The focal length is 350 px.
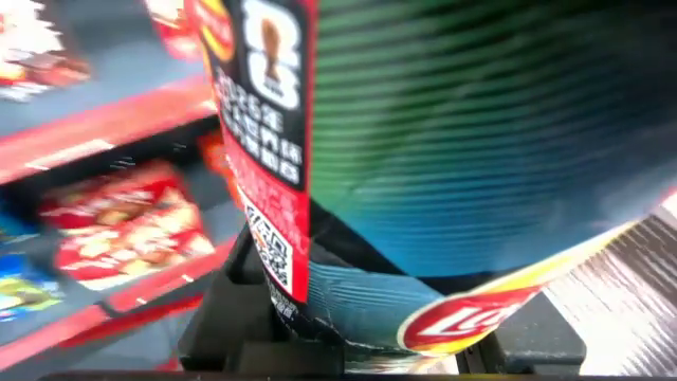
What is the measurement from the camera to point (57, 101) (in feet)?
1.293

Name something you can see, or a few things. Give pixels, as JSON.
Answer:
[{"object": "green cardboard crisp tube", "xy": [444, 159]}]

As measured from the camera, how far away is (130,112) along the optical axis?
409 mm

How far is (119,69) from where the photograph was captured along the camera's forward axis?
42.1 cm

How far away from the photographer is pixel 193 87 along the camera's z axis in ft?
1.417
